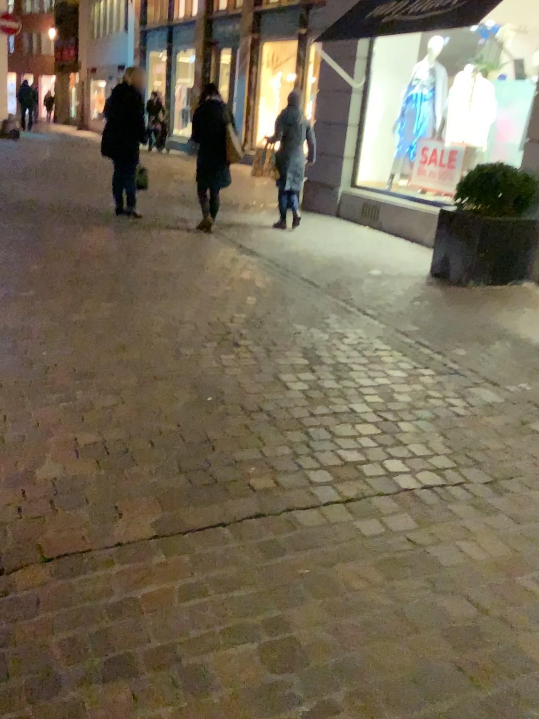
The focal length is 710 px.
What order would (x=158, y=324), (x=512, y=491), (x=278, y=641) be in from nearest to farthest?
(x=278, y=641) → (x=512, y=491) → (x=158, y=324)

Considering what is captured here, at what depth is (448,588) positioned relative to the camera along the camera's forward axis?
206cm

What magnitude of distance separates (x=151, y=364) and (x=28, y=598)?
5.86ft

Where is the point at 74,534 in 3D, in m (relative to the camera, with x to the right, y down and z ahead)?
(-0.60, 0.54, 2.17)

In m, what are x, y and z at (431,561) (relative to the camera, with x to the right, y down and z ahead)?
(0.50, 0.62, 2.18)

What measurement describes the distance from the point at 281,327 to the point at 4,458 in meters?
2.16

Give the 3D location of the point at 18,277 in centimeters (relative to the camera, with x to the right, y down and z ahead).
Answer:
(-174, -56, 492)

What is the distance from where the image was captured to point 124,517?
7.45ft

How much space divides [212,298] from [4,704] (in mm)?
3505

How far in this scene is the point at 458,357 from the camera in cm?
431

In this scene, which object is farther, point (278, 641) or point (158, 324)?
point (158, 324)

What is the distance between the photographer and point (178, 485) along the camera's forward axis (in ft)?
8.17

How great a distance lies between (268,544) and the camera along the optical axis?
2198mm

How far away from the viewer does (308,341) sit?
166 inches

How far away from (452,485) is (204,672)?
1336mm

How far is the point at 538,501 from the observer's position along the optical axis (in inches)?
104

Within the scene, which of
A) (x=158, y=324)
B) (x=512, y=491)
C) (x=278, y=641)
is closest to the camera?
(x=278, y=641)

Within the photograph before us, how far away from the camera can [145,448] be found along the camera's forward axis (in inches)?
107

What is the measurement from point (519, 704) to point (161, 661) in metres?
0.85

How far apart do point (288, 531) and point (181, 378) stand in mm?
1338

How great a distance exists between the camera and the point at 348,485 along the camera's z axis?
259 cm

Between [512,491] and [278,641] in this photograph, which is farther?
[512,491]

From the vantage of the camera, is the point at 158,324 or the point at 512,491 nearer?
the point at 512,491
